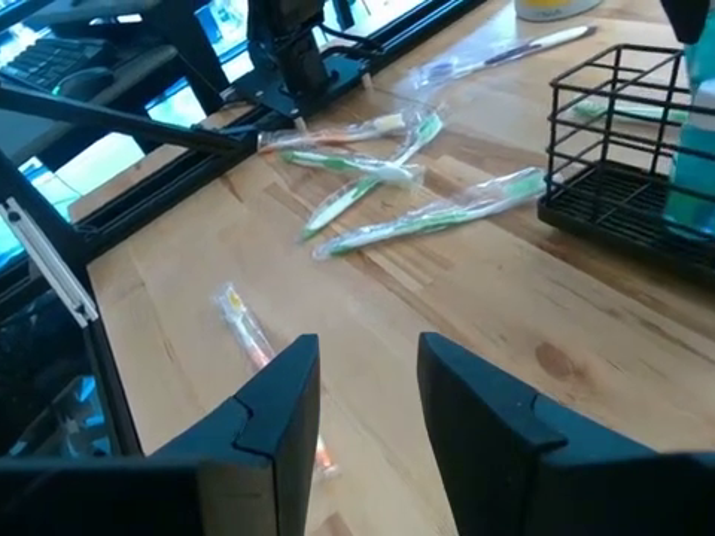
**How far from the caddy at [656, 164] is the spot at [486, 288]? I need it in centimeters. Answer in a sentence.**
The caddy at [656, 164] lies at a distance from the spot at [486, 288] of about 15.9cm.

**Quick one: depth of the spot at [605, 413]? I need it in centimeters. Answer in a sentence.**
Seen from the camera, the spot at [605, 413] lies at a depth of 26.5cm.

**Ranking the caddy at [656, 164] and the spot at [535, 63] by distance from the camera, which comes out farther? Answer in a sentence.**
Comparing the spot at [535, 63] and the caddy at [656, 164], the more distant object is the spot at [535, 63].

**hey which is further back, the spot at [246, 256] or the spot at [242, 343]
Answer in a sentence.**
Of the spot at [246, 256] and the spot at [242, 343], the one sitting further away is the spot at [246, 256].

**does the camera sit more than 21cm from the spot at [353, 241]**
Yes

